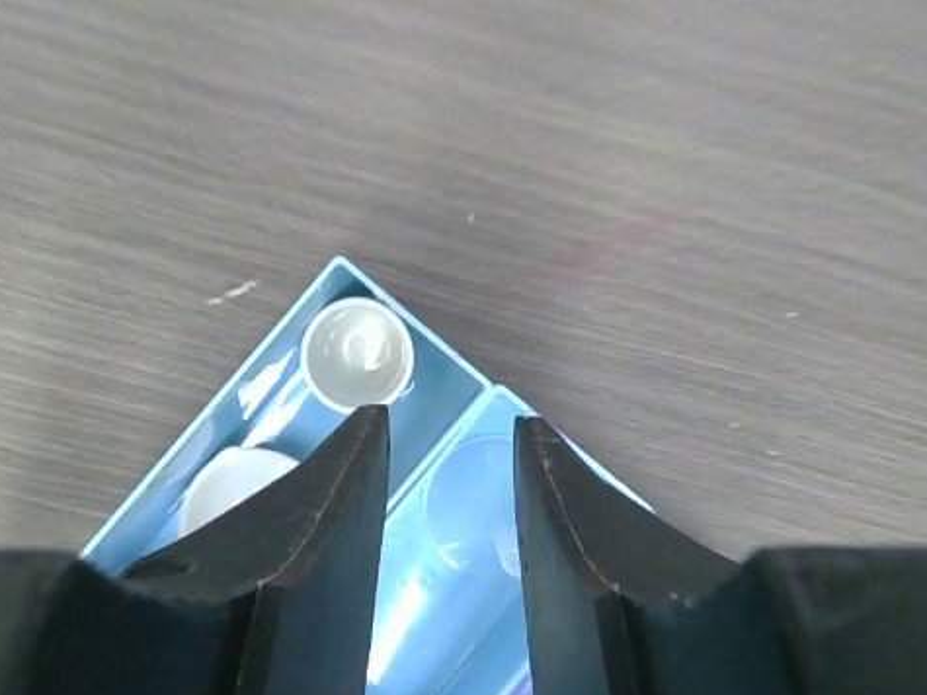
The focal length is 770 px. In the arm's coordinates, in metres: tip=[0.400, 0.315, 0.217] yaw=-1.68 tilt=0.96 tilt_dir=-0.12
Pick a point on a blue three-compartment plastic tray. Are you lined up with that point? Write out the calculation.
Blue three-compartment plastic tray: at (447, 658)
Where the gripper would land if lowered straight down: (447, 419)
Error right in the picture ≈ 0.001 m
Error up in the picture ≈ -0.107 m
Picture right, in the arm's axes = (cos(yaw), sin(yaw)) = (cos(-1.68), sin(-1.68)) = (-0.109, -0.994)
Picture up, in the arm's axes = (-sin(yaw), cos(yaw)) = (0.994, -0.109)
Move = error right × picture right + error up × picture up = 0.001 × (-0.109, -0.994) + (-0.107) × (0.994, -0.109) = (-0.106, 0.011) m
New position = tip + move = (0.400, 0.315) + (-0.106, 0.011) = (0.294, 0.326) m
Length of the move = √((-0.106)² + 0.011²) = 0.107 m
Lined up (within 0.02 m)? 0.107 ≥ 0.02, so no
